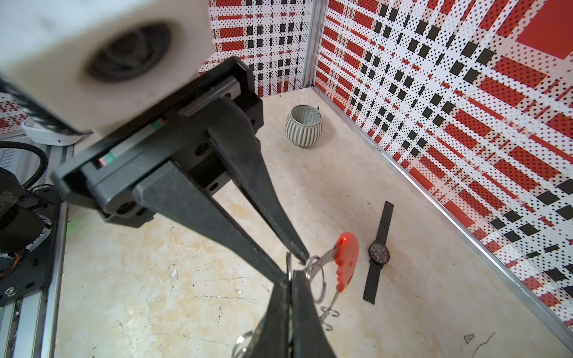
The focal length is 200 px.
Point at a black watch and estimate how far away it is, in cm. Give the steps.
Pixel: (377, 251)
Endpoints: (373, 303), (383, 209)
Size in the image = sqrt((383 - 373)**2 + (303 - 209)**2) = 95 px
Real size ~ 19.0 cm
Depth = focal length * real size / size in the image = 200 * 19.0 / 95 = 40.0 cm
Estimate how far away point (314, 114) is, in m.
0.554
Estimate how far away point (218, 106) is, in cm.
10.7
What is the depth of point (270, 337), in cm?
6.4
